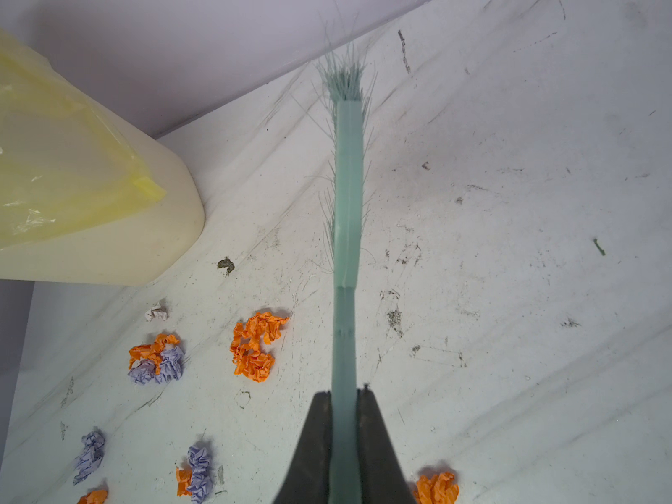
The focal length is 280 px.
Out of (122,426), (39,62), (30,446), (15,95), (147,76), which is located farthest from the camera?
(30,446)

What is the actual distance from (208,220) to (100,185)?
0.162 metres

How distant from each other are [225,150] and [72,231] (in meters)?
0.232

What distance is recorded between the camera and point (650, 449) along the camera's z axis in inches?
8.50

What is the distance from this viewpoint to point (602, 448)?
0.227 meters

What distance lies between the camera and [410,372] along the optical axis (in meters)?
0.293

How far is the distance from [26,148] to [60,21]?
270mm

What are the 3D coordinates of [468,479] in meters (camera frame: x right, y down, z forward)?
(0.120, 0.191, 0.257)

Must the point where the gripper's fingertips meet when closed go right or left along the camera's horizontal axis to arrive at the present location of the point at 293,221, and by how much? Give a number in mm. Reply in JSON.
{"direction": "left", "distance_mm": 59}

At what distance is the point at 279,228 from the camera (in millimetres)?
395

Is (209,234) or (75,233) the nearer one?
(75,233)

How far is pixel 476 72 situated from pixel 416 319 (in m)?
0.281

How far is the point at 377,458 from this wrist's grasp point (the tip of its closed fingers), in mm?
31

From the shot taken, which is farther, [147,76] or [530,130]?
[147,76]

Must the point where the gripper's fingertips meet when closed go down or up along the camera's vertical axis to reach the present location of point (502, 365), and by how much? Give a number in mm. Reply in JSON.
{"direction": "down", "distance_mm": 51}

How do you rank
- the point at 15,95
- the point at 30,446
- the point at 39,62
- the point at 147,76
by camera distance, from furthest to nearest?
1. the point at 30,446
2. the point at 147,76
3. the point at 39,62
4. the point at 15,95

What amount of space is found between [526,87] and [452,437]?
0.349 metres

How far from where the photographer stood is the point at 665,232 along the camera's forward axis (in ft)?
0.774

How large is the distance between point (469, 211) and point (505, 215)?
0.035 m

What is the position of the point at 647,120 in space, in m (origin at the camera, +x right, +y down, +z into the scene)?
(0.291, -0.115, 0.255)

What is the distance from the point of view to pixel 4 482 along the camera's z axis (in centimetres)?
52.0

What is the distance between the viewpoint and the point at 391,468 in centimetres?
6.4

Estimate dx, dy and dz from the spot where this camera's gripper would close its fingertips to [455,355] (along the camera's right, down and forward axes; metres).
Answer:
(0.118, 0.048, 0.185)

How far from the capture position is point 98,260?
0.364 meters

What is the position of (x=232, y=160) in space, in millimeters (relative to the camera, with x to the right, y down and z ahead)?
(-167, -139, 458)

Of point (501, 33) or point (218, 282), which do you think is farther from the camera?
point (218, 282)

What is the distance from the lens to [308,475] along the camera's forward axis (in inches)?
2.48
